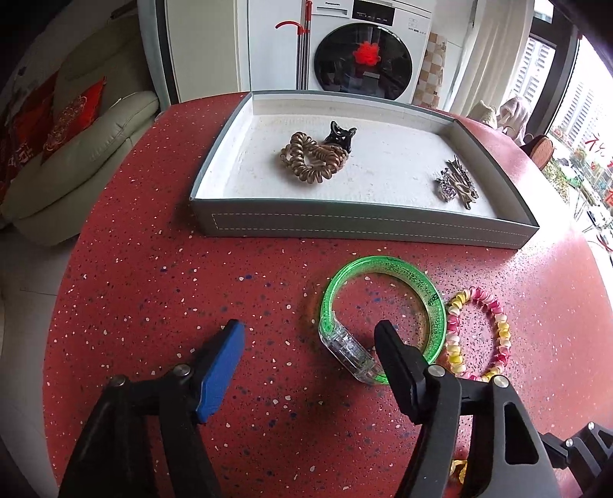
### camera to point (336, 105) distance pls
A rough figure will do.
25 centimetres

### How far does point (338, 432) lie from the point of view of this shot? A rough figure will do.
10 centimetres

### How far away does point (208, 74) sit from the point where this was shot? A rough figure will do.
61 centimetres

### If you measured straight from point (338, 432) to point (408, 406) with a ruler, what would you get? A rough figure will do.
5 centimetres

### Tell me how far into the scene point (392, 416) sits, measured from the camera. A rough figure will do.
10 centimetres

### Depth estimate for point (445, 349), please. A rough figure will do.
12 centimetres

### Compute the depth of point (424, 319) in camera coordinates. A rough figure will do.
13 centimetres

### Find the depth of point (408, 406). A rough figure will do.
7 centimetres

